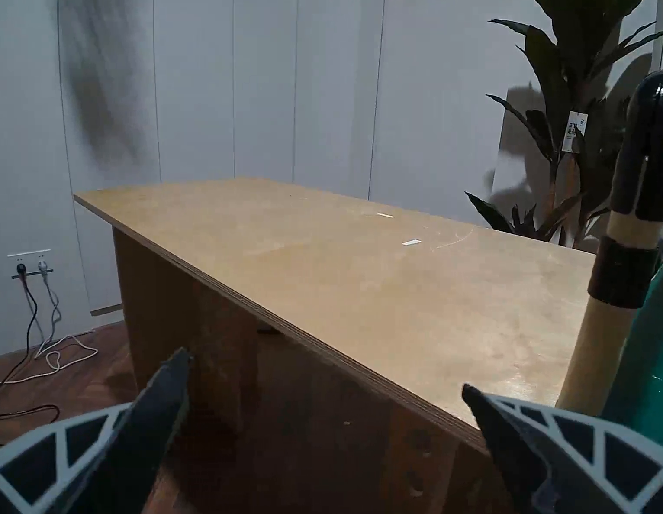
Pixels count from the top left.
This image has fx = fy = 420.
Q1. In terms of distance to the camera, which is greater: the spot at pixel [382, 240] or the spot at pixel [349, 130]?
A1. the spot at pixel [349, 130]

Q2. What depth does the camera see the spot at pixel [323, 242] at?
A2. 73cm

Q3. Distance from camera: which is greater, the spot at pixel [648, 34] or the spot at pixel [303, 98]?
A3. the spot at pixel [303, 98]

